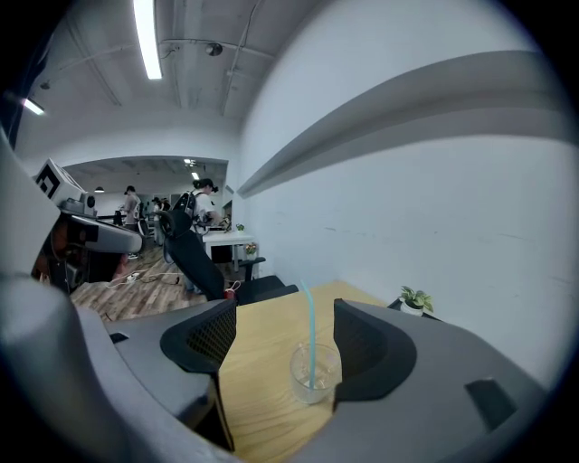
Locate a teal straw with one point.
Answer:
(312, 336)

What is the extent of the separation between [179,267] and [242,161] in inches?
77.80

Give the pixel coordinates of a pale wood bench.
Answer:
(263,361)

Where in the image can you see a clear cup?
(298, 373)

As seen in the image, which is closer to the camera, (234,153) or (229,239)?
(229,239)

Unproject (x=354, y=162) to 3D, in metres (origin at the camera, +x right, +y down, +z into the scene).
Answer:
(0.303, -0.324, 0.552)

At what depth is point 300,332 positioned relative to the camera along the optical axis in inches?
12.85

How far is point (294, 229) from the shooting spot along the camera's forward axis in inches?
39.16

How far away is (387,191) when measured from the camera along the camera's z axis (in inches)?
17.18

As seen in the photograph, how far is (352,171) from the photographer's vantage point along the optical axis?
0.565 metres

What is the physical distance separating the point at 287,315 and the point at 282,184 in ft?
3.314

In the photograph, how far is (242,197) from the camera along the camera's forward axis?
2.473 m

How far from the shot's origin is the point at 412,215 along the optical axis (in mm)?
365

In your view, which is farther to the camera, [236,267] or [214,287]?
[236,267]

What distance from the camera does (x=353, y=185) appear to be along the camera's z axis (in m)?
0.568

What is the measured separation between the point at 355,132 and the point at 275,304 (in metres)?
0.815

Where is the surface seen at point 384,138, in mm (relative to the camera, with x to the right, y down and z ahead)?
(384, -374, 413)

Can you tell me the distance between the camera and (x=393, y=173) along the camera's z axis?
16.12 inches

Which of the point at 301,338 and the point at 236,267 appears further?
the point at 236,267

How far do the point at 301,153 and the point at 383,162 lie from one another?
1.897 ft
